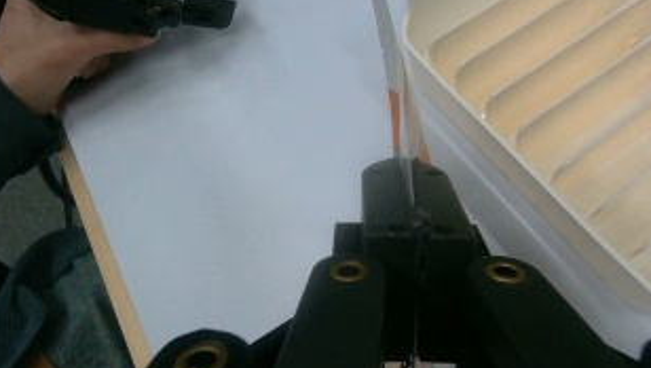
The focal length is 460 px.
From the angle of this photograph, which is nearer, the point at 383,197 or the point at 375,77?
the point at 383,197

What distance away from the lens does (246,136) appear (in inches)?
13.30

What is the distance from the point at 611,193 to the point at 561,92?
0.069 m

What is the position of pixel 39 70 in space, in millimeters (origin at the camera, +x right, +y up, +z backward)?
(-200, 79, -332)

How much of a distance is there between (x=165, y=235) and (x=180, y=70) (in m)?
0.141

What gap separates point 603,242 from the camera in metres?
0.208

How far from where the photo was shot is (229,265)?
0.978 feet

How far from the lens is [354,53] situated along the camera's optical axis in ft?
1.150

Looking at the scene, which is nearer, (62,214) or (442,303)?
(442,303)

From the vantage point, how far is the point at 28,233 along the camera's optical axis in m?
1.215

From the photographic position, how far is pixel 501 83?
0.282 meters

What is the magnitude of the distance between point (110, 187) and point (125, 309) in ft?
0.297

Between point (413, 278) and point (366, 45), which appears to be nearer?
point (413, 278)

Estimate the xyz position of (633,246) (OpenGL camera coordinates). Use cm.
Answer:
(17.4, -3.5, -24.9)

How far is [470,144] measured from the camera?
0.299 metres

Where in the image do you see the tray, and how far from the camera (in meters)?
(584, 104), 0.259 meters

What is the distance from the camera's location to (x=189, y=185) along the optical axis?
0.330 meters

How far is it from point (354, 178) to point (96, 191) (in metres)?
0.190
